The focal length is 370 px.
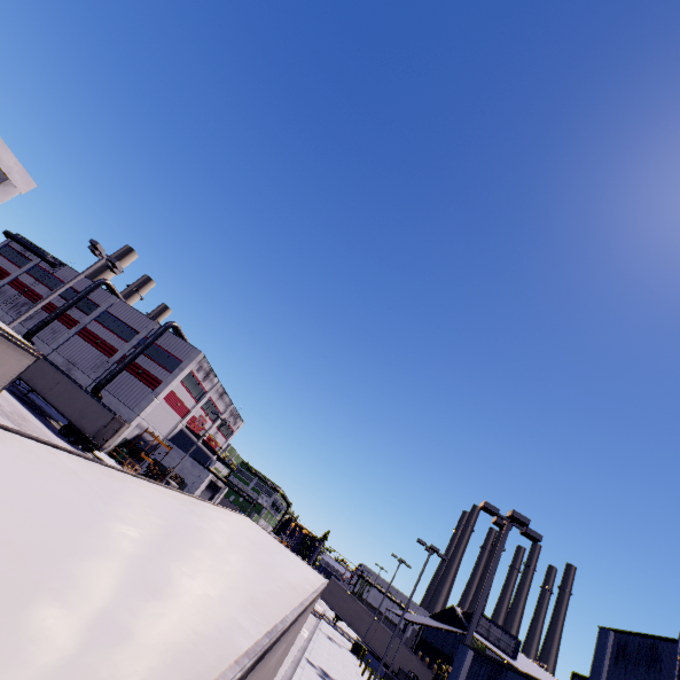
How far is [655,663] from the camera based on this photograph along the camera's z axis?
51.7 ft

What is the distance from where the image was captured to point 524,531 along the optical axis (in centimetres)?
1502

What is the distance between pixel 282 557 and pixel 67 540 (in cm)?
630

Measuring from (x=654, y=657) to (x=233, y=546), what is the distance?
70.0 feet

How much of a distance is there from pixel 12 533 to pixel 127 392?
158ft

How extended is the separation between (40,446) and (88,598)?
7.20ft

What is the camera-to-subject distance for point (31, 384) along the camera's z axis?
116 feet

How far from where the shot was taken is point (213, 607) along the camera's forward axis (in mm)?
2671

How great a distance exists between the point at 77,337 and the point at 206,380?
1717 centimetres

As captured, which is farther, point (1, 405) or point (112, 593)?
point (1, 405)

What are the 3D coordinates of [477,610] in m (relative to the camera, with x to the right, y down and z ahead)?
(5.11, 10.03, 13.74)

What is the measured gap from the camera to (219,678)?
5.98 feet

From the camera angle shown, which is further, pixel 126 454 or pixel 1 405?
pixel 126 454

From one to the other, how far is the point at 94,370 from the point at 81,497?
50.6 metres

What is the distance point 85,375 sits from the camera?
44607mm

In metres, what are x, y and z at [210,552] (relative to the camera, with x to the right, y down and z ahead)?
(-1.40, 2.30, 4.00)

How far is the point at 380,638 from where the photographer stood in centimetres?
4475

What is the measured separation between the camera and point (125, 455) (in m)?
39.8

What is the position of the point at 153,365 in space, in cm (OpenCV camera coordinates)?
(-2310, 316, 4540)

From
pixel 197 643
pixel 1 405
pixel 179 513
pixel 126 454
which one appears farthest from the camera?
pixel 126 454

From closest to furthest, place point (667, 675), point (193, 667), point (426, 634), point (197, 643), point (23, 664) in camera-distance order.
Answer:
1. point (23, 664)
2. point (193, 667)
3. point (197, 643)
4. point (667, 675)
5. point (426, 634)

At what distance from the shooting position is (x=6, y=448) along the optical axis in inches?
106

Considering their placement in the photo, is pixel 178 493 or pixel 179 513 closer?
pixel 179 513
